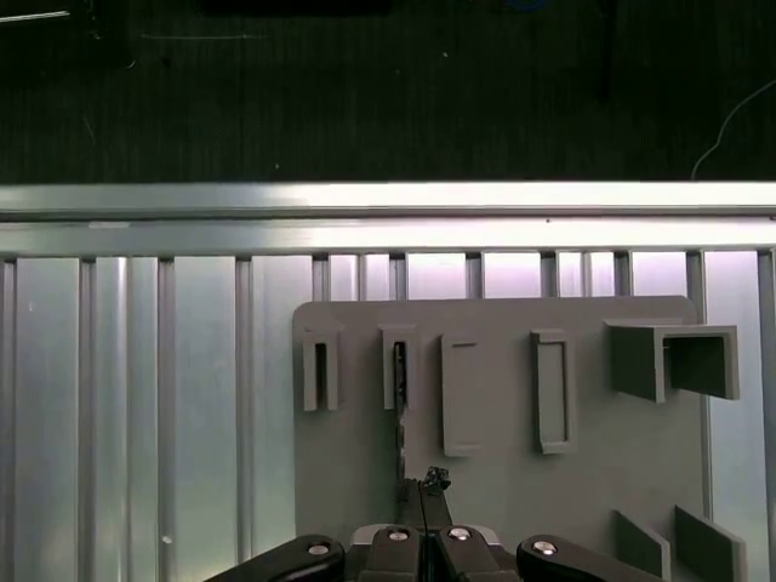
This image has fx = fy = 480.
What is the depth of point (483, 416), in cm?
24.1
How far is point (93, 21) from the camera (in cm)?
107.5
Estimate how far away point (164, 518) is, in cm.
24.1
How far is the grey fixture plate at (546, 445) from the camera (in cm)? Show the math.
True size: about 21.0 cm
Edges: (295, 438), (703, 438)
Size in the image = 703 - 295 = 408 px
Depth = focal length * true size / size in the image = 480 * 21.0 / 408 = 24.7 cm
